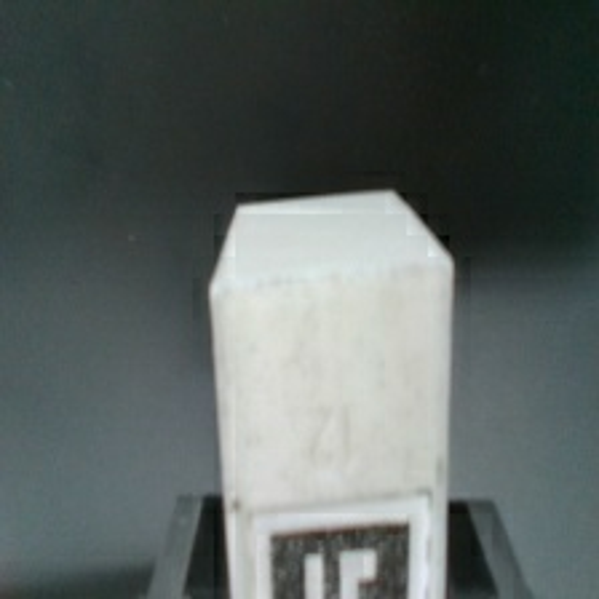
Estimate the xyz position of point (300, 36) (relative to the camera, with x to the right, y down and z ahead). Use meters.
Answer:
(-0.001, -0.033, 0.095)

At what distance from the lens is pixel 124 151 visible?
0.324 feet

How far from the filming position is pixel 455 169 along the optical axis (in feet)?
0.33

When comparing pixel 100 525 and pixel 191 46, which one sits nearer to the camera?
pixel 191 46

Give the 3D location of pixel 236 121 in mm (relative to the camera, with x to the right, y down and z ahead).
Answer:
(-16, -23, 98)

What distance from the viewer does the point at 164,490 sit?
0.374 ft

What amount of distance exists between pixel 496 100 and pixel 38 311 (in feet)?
0.37

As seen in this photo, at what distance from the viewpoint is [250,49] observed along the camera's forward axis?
9.5cm

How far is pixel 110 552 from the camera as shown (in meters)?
0.12

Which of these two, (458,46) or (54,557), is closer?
(458,46)

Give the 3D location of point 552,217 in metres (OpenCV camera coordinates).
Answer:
(0.060, -0.010, 0.102)

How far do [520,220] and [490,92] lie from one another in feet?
0.06

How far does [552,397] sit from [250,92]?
3.47 inches

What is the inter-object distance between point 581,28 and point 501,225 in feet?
0.10

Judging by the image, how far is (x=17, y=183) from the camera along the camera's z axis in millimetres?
100

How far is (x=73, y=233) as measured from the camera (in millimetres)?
102

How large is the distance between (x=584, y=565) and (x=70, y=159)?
0.485 feet

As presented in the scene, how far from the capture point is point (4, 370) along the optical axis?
108mm

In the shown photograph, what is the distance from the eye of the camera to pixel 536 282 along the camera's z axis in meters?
0.10

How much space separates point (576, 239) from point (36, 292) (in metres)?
0.13

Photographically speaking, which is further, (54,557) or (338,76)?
(54,557)
